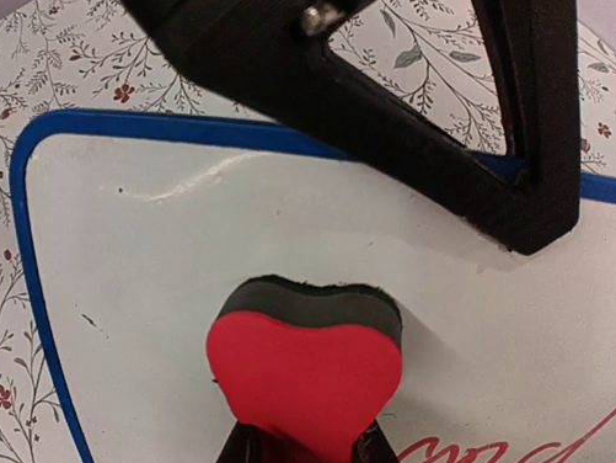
Compare the surface at [146, 73] with the surface at [341, 179]: which one is closer to the camera? Tell me briefly.
The surface at [341, 179] is nearer.
Tell me the distance between the camera and the surface at [25, 21]. (in inches) Tell me briefly.
The camera is 13.3 in from the surface at [25, 21].
At what distance from the camera does the surface at [37, 176] appear? (in inches) Tell me briefly.
3.4 in from the camera.
distance from the surface at [37, 176] to the surface at [246, 357]? (in inches) Tell me briefly.
I get 2.6 in.
How do the surface at [439, 330] and the surface at [65, 432] compare, which is closer to the camera? Tell me briefly.
The surface at [439, 330] is nearer the lens.
